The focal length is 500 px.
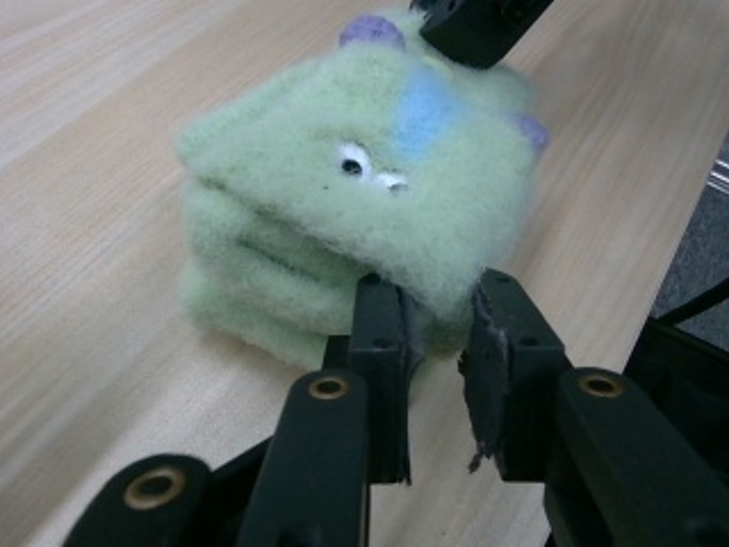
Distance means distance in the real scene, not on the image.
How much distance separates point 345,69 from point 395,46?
0.046 feet

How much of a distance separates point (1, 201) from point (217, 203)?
0.112 metres

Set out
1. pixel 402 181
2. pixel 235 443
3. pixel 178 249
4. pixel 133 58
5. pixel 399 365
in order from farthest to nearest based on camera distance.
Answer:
pixel 133 58 > pixel 178 249 > pixel 235 443 > pixel 402 181 > pixel 399 365

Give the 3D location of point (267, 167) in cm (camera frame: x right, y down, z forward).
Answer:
(-1.6, -1.8, 8.5)

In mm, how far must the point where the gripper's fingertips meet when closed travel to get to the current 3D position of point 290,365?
44

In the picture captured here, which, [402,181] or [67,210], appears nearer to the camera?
[402,181]

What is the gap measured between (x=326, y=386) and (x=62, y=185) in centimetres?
13.7

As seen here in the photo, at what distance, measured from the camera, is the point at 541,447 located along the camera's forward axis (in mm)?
73

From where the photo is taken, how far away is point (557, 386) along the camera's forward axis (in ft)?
0.224

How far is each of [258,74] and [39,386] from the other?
12.6 cm

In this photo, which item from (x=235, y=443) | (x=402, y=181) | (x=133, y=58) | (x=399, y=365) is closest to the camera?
(x=399, y=365)

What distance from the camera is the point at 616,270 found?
0.493 feet

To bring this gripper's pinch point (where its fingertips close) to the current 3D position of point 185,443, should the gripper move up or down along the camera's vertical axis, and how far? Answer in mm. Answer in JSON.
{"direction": "down", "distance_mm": 34}

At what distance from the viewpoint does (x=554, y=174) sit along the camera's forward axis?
16.8 centimetres

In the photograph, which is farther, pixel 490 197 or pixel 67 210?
pixel 67 210

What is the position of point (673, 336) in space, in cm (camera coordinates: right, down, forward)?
(20.3, 4.1, 31.2)

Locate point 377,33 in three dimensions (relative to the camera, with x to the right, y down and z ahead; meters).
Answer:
(0.003, -0.052, 0.107)

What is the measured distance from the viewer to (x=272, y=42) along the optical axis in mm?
197

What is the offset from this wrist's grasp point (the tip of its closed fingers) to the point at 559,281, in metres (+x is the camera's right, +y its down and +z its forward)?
(0.043, -0.005, 0.035)

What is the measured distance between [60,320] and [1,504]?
45 millimetres

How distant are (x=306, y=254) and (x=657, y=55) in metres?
0.197

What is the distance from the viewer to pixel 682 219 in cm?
16.1

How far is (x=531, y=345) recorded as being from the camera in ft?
0.230

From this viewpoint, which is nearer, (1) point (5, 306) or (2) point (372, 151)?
(2) point (372, 151)

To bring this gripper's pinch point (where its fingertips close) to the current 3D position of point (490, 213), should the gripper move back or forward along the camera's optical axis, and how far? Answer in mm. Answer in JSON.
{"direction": "back", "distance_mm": 21}

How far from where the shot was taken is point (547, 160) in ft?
0.561

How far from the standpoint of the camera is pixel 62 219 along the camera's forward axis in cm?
15.4
